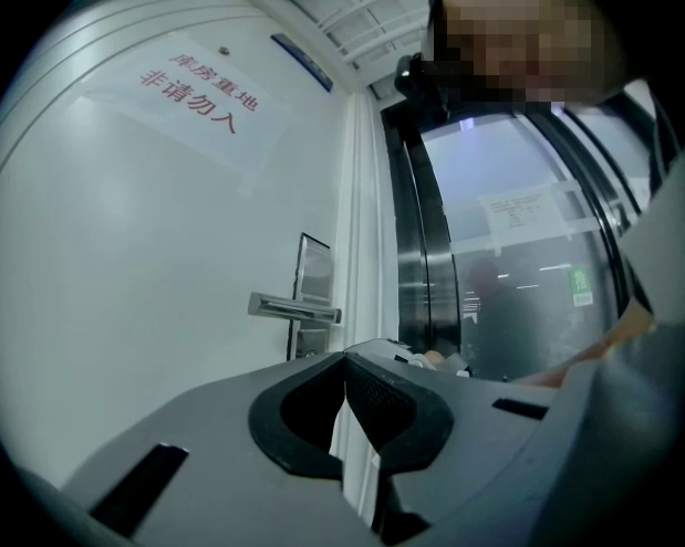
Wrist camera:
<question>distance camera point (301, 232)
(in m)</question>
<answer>I'd estimate 0.269 meters.</answer>
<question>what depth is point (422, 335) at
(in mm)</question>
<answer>Looks like 547 millimeters.</answer>
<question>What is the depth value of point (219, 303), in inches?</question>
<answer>Approximately 6.2 inches.</answer>
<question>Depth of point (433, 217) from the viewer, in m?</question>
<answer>I'd estimate 0.666 meters.</answer>
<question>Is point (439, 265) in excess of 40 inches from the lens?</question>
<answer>No</answer>
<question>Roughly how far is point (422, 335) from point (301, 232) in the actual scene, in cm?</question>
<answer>I'd say 53.6 centimeters.</answer>
